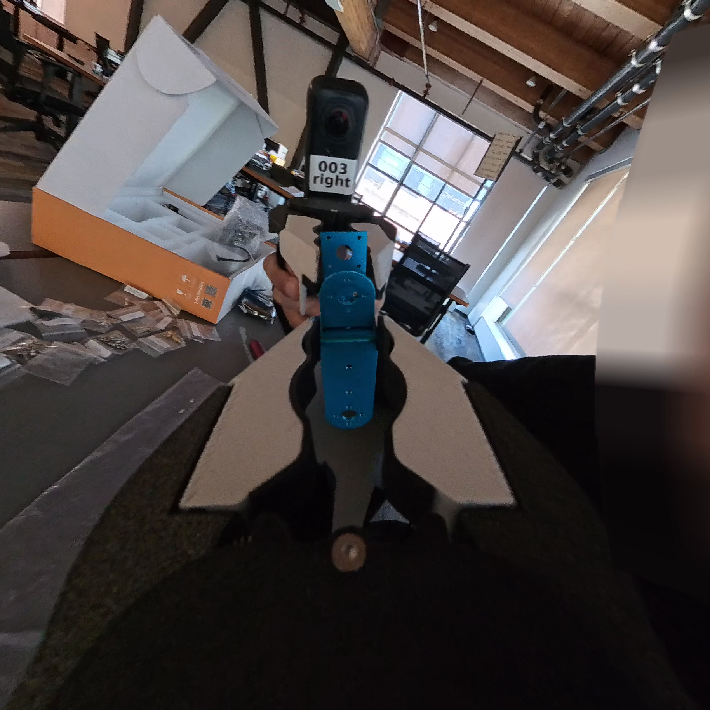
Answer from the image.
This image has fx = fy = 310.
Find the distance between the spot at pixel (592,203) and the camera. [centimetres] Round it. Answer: Roughly 383 cm from the viewpoint.
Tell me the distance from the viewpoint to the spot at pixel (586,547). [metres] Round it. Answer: Somewhere near 0.06 m.
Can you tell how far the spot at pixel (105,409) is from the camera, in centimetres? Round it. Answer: It's 32 cm away.
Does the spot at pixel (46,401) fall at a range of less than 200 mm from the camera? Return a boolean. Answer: false
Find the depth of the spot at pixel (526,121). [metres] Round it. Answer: I'd estimate 4.65 m.
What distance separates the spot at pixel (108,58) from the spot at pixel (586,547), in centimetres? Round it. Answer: Looks like 582 cm.
